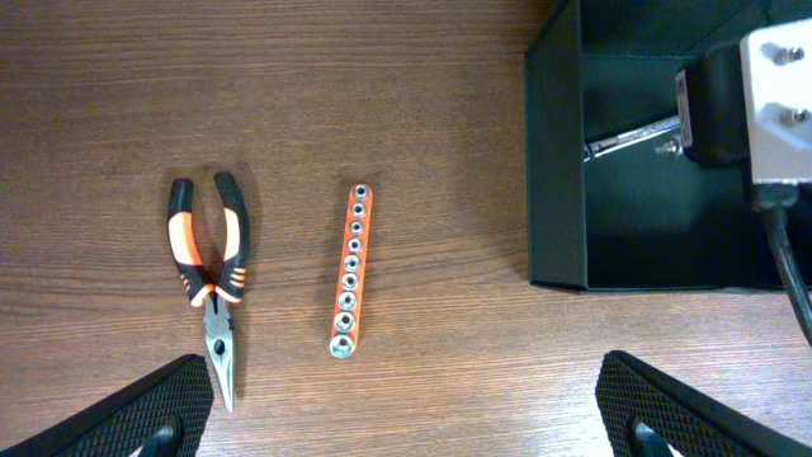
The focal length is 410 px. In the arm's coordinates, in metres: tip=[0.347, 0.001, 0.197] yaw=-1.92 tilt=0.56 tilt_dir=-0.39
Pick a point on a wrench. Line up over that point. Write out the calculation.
Wrench: pixel (631, 136)
Going straight down, the gripper lands at: (398, 304)
Gap right in the picture ~ 0.175 m
Gap up in the picture ~ 0.125 m
Picture right, in the arm's axes = (cos(yaw), sin(yaw)) = (cos(-1.92), sin(-1.92)) = (-0.342, -0.940)
Picture up, in the arm's axes = (-sin(yaw), cos(yaw)) = (0.940, -0.342)
Move = gap right * picture right + gap up * picture up = 0.175 * (-0.342, -0.940) + 0.125 * (0.940, -0.342) = (0.058, -0.207) m
New position = tip + move = (0.347, 0.001) + (0.058, -0.207) = (0.405, -0.206) m
Distance to move = sqrt(0.058**2 + (-0.207)**2) = 0.215 m
Lined up before the move (within 0.02 m)? 0.215 >= 0.02, so no
